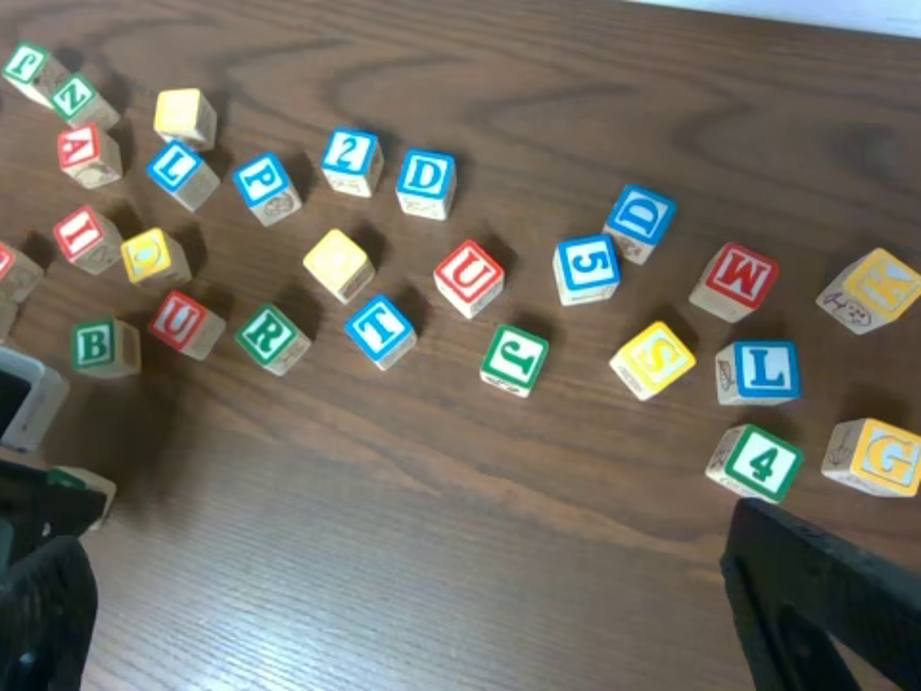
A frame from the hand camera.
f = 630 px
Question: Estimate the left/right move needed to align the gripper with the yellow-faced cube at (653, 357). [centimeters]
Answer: 14.1 right

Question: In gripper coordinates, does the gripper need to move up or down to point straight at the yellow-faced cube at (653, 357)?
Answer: down

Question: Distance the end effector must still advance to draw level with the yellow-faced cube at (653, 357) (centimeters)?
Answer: 22.9

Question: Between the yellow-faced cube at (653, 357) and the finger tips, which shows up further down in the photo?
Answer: the finger tips

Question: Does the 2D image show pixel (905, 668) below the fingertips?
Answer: yes

